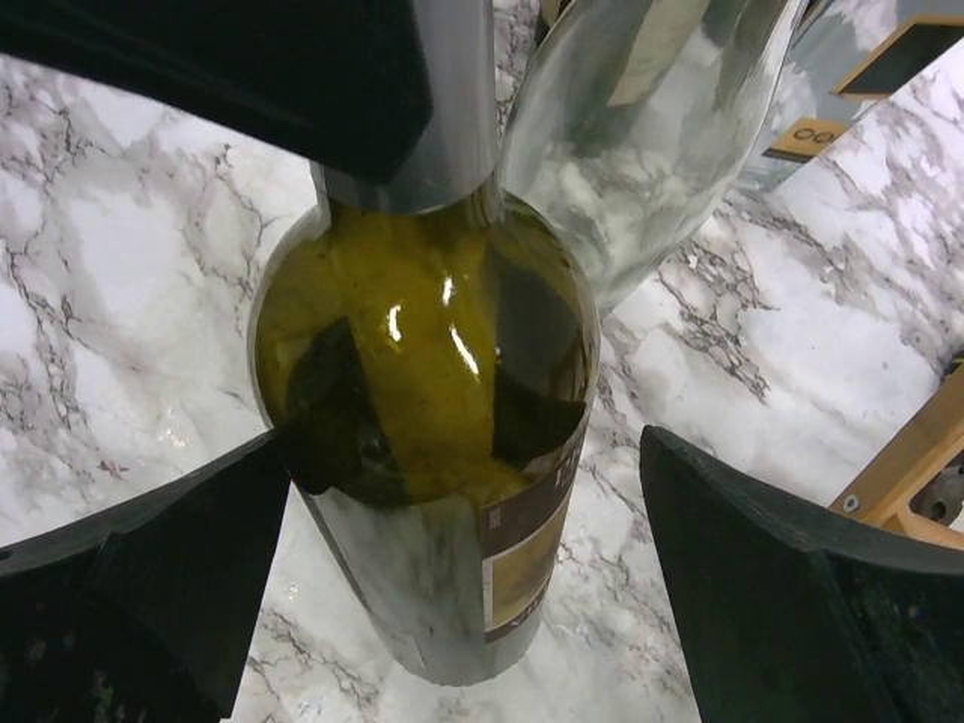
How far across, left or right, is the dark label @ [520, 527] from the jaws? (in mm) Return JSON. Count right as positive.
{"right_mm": 13}

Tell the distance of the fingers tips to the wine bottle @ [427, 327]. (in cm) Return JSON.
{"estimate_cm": 6.0}

